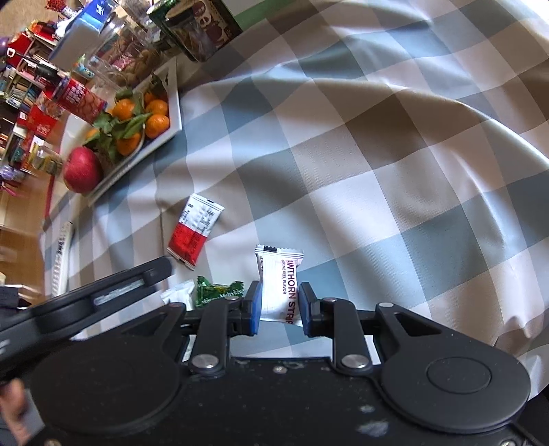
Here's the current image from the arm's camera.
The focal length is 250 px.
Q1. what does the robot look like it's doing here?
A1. picking up a small snack packet

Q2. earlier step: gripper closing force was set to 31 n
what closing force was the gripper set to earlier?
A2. 31 n

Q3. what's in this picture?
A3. a black robot gripper reaching over a table with a checkered cloth, with some small snack packets in front of it and fruit and jars off to the upper left.

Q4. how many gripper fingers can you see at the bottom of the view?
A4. two

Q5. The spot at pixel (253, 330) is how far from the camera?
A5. 9.6 centimeters

